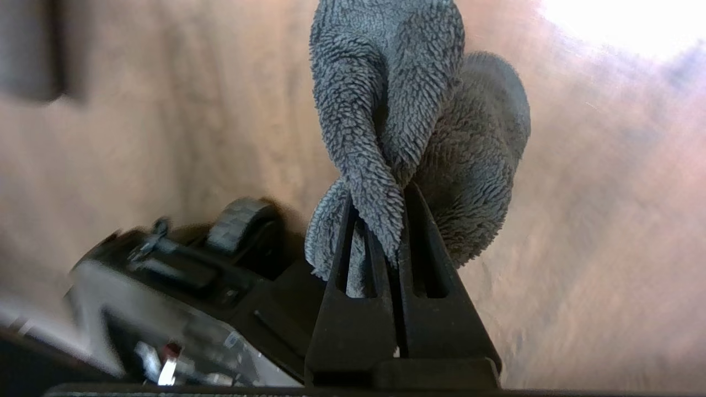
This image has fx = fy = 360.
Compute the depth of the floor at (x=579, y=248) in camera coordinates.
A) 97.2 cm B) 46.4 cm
B

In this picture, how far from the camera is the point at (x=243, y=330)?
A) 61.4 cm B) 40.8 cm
B

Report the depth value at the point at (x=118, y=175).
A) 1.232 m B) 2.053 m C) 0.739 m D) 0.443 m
C

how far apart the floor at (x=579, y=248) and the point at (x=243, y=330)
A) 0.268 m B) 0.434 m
B

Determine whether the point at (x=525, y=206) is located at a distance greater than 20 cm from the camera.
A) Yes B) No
A

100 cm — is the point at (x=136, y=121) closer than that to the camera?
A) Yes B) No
A

